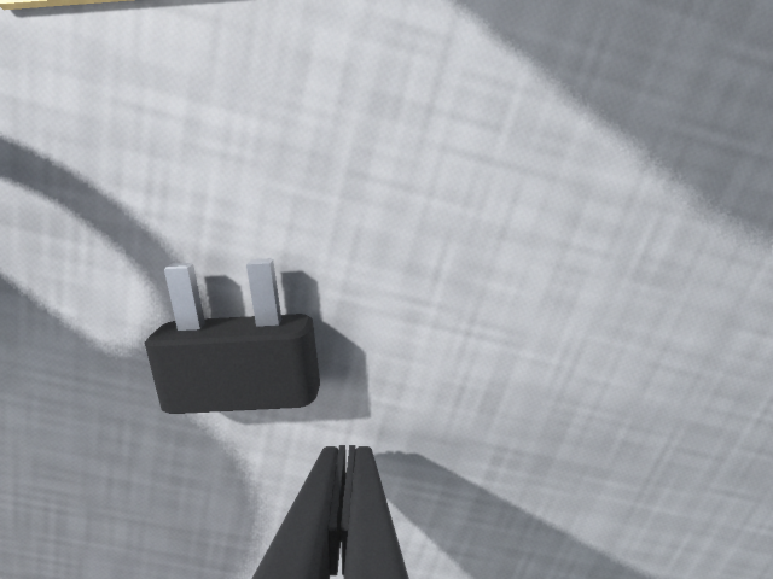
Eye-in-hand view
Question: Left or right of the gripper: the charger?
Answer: left

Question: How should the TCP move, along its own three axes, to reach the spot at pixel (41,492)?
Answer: left 4.2 inches; down 0.9 inches; forward 0.5 inches

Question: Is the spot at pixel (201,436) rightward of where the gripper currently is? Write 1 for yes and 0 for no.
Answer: 0

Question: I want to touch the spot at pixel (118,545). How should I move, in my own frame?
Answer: left 3.4 inches; down 1.8 inches; forward 0.6 inches

